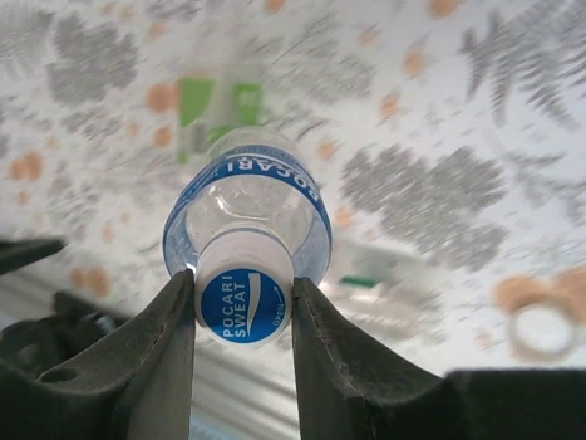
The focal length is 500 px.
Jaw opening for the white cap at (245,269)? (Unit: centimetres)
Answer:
Somewhere near 2.7 cm.
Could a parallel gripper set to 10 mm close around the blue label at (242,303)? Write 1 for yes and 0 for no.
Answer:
0
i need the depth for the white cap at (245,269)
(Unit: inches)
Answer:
Depth: 5.4 in.
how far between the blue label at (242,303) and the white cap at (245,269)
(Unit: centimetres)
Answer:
Around 1.0 cm.
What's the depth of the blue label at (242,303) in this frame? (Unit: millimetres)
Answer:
About 140 mm from the camera.
